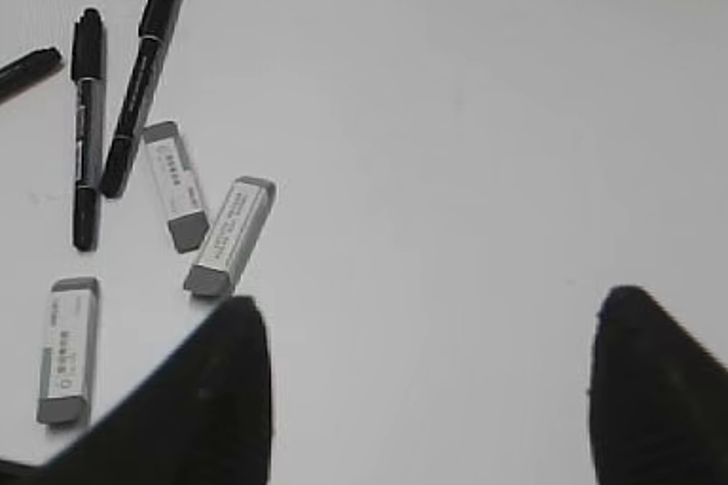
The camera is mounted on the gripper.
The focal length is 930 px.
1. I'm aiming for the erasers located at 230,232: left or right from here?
left
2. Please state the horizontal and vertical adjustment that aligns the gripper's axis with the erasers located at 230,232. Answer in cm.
7.7 cm to the left, 10.0 cm down
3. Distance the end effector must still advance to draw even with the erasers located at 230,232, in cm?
22.7 cm
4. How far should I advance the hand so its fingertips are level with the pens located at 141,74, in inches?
11.9 in
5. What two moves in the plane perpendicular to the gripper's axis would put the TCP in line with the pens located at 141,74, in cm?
12.7 cm to the left, 6.0 cm down
